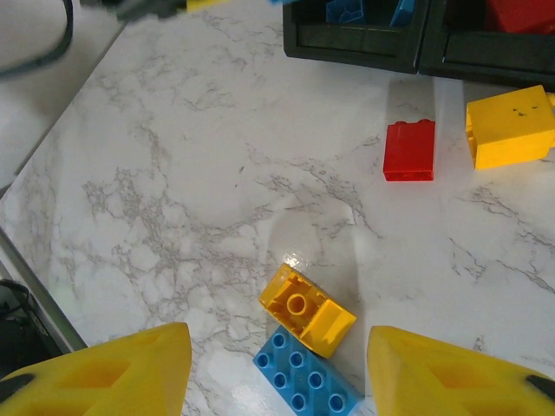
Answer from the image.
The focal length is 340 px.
Operator: If the arm must stay on the far side of the yellow brick at (x=308, y=310) from the red brick at (x=409, y=152), which side of the yellow brick at (x=308, y=310) should it be on, left or right?
Robot: Left
Operator: Which half of a non-mirrored copy of this photo contains the red brick at (x=409, y=152), left or right?
Robot: Right
